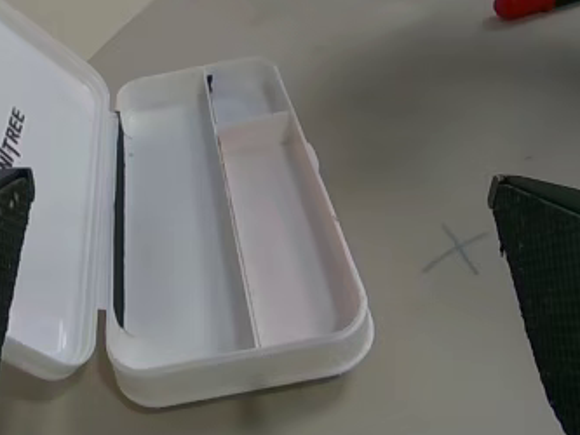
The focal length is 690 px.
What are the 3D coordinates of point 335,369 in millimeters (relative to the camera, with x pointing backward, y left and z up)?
(-208, -13, -44)

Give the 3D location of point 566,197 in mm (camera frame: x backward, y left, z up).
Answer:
(-93, -36, 3)

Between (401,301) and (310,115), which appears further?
(310,115)

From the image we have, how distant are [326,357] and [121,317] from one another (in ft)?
0.243

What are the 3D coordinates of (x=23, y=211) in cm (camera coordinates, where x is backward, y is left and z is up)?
(-9.6, 3.8, 0.1)

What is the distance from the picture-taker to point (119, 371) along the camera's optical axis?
0.208 m

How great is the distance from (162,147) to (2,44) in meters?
0.084

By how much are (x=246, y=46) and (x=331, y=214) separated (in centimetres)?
18.6

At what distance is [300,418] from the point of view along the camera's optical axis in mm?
205

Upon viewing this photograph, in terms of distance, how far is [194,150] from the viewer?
305 millimetres

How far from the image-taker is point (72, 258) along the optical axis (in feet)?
0.764

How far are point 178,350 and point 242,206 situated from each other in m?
0.070

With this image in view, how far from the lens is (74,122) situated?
280 millimetres

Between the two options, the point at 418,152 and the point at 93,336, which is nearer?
the point at 93,336

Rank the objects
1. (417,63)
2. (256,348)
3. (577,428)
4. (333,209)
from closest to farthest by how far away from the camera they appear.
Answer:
(577,428)
(256,348)
(333,209)
(417,63)

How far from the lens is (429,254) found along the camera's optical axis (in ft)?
0.801

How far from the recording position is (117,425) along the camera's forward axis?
0.688 ft

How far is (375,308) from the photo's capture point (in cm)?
22.8

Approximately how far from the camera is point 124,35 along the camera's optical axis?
430 millimetres

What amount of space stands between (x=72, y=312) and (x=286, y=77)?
18.9cm

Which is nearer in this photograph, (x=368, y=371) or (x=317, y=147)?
(x=368, y=371)

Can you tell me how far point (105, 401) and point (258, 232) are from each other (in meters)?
0.082

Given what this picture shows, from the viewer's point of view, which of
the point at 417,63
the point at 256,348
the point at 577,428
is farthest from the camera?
the point at 417,63
